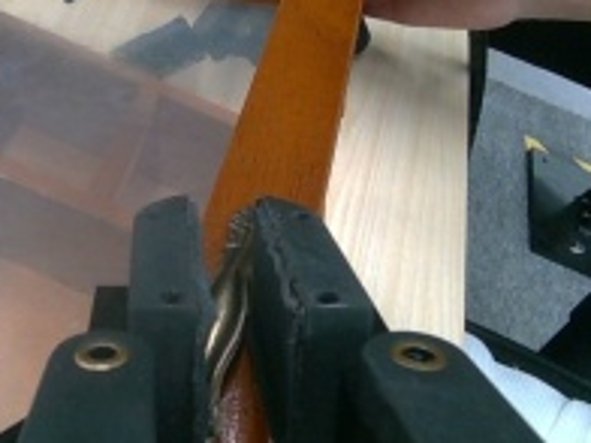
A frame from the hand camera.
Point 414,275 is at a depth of 0.321m.
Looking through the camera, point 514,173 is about 1.694m away.
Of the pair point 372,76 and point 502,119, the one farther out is point 502,119.
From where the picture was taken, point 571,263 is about 1.582m away.
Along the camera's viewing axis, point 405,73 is 0.413m out.
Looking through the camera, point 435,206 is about 0.355m away.
